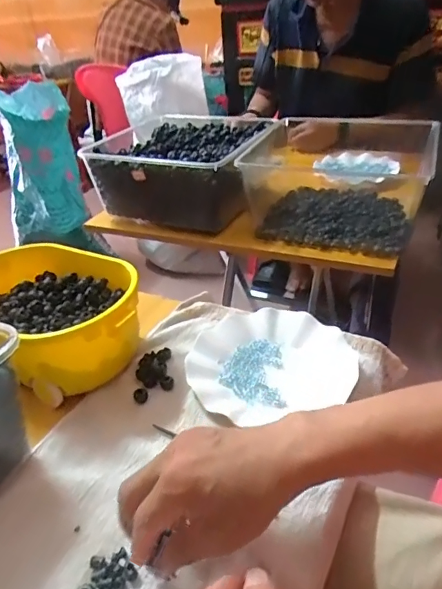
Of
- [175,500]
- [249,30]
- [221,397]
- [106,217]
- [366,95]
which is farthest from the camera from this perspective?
[249,30]

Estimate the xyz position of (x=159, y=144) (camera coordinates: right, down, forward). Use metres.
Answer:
(-0.132, -0.322, 1.005)

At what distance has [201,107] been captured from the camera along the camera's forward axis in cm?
151.6

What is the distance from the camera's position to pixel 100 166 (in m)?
0.871

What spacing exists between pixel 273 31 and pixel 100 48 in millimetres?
999

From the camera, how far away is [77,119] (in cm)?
254.6

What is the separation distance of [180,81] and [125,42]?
0.528m

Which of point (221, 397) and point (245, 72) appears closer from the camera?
point (221, 397)

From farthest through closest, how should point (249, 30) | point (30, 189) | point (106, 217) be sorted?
point (249, 30), point (30, 189), point (106, 217)

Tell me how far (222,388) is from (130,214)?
1.757ft

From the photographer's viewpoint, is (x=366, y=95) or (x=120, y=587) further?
(x=366, y=95)

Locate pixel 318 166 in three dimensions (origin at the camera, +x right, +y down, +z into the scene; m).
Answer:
(0.223, -0.293, 1.070)

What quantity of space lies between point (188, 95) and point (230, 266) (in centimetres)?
63.7

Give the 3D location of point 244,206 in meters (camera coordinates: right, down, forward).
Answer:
(0.042, -0.153, 0.814)

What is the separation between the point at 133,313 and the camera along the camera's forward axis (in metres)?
0.493

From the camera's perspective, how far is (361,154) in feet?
3.430

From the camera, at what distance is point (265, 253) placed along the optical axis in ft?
2.617

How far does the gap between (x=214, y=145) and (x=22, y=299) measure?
1.736ft

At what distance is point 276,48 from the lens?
125.0 centimetres

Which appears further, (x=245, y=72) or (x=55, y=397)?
(x=245, y=72)

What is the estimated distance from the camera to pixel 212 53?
2.619 metres

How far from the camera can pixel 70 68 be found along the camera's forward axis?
2.556 meters

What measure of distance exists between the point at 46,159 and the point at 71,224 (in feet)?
0.778
